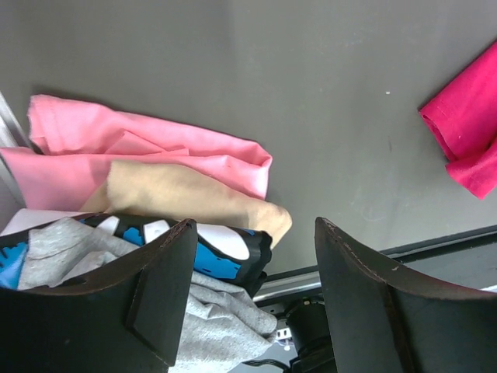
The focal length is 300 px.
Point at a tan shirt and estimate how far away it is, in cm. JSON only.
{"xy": [187, 198], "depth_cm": 24.1}
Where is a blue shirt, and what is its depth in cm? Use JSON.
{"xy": [213, 250], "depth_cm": 24.0}
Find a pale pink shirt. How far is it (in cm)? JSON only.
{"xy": [156, 148], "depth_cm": 26.0}
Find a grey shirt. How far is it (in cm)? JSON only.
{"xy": [221, 330], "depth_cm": 25.2}
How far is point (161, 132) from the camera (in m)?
0.254
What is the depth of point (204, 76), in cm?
24.3
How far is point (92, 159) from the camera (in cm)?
24.1
